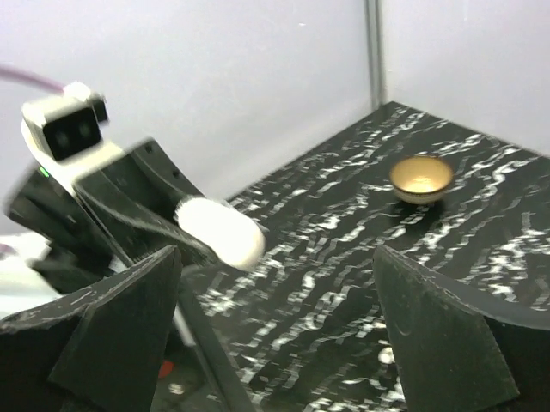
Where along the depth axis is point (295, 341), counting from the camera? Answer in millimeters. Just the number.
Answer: 519
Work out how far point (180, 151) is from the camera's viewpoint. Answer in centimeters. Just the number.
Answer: 73.8
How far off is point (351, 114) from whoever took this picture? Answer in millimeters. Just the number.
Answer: 926
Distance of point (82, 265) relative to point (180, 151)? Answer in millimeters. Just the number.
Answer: 433
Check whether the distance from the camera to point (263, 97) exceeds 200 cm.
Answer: no
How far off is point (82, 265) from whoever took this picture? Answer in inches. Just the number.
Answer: 13.7
